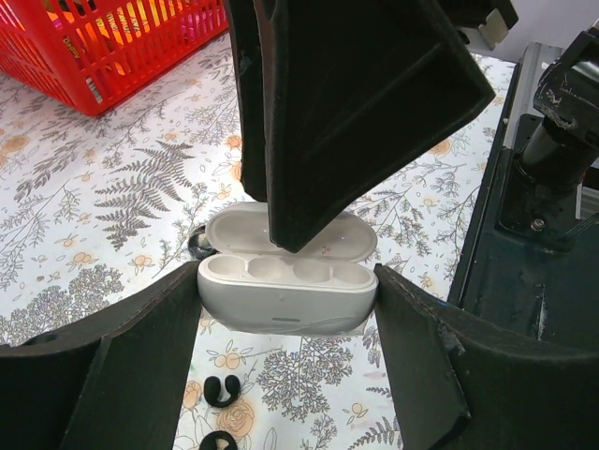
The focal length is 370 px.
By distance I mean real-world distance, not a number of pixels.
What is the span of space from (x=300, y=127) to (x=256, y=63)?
0.139 feet

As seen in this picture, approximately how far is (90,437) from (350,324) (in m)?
0.09

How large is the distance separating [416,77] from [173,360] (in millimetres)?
113

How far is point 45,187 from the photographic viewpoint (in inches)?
15.94

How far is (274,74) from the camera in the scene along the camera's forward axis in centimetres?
9.4

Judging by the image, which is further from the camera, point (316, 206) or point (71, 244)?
point (71, 244)

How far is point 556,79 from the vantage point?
0.31m

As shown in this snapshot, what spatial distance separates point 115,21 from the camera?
16.70 inches

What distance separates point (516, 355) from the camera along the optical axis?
64mm

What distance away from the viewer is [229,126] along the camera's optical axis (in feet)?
1.52

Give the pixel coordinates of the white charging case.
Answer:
[286, 291]

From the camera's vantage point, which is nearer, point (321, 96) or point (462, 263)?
point (321, 96)

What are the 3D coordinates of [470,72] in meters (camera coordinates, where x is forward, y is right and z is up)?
(0.096, 0.047, 0.041)

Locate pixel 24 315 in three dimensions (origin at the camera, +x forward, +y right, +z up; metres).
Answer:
(0.316, -0.233, -0.076)

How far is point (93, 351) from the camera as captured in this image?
0.07 meters

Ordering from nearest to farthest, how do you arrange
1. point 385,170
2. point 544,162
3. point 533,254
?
point 385,170 → point 533,254 → point 544,162

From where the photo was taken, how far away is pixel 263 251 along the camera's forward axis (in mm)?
138

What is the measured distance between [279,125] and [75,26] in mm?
406
